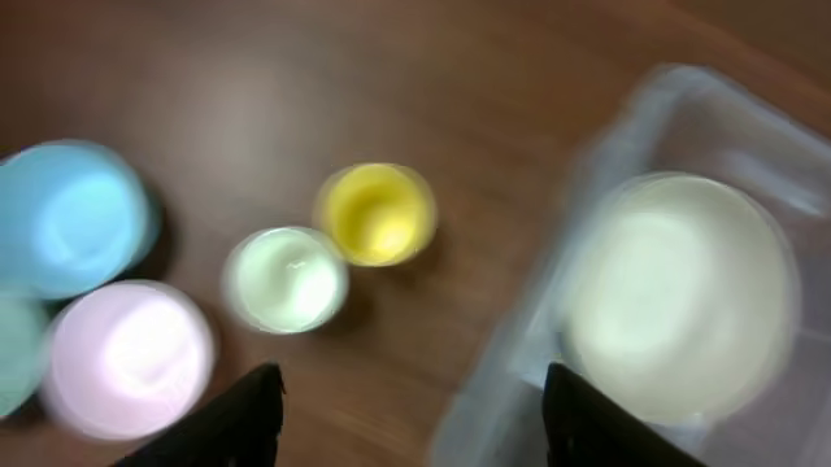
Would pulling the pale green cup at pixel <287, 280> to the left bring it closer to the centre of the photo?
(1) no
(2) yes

1

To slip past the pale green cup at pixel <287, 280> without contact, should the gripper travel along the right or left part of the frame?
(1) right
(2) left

1

